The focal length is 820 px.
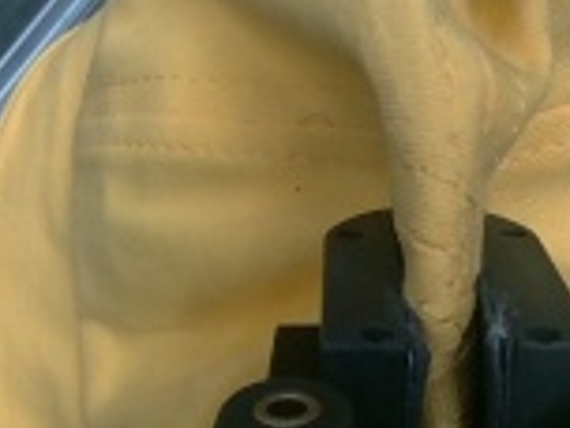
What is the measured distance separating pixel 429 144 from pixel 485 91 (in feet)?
0.033

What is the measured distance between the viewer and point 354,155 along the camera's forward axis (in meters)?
0.143

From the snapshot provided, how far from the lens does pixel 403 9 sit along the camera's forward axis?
92mm

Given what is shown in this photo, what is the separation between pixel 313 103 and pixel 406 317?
0.065 m

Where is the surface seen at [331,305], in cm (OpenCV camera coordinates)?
(0.5, 1.0, 8.7)

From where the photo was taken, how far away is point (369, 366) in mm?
79

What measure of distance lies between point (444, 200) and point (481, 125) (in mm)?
10

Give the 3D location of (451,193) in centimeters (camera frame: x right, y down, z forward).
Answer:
(1.8, -0.2, 8.7)

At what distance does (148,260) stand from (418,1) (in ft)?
0.275

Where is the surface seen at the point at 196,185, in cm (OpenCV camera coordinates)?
(-1.6, -0.5, 15.3)

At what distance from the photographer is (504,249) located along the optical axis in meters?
0.100

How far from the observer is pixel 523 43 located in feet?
0.446

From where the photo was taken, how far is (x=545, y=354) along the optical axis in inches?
3.02

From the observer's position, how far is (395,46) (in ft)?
0.300

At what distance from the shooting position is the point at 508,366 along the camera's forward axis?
78mm

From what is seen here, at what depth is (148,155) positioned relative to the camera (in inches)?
6.15
